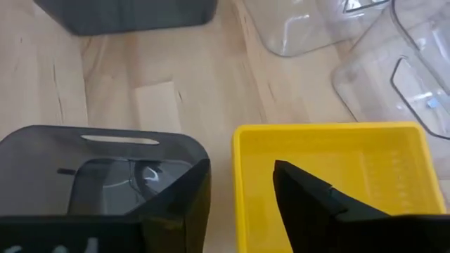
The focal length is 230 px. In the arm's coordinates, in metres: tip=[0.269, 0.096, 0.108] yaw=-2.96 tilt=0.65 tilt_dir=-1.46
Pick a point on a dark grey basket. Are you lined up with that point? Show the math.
Dark grey basket: pixel (106, 169)
Going straight down, the gripper lands at: (235, 175)
Offset right in the image ≈ -0.118 m
Offset up in the image ≈ 0.011 m
Image right, in the arm's axes = (cos(yaw), sin(yaw)) = (cos(-2.96), sin(-2.96)) = (-0.984, -0.181)
Image up, in the arm's axes = (-sin(yaw), cos(yaw)) = (0.181, -0.984)
Move = offset right × image right + offset up × image up = -0.118 × (-0.984, -0.181) + 0.011 × (0.181, -0.984) = (0.118, 0.011) m
Goal = tip + move = (0.269, 0.096) + (0.118, 0.011) = (0.387, 0.107) m
Length of the move = √(0.118² + 0.011²) = 0.119 m
Lined up (within 0.02 m)? 0.119 ≥ 0.02, so no
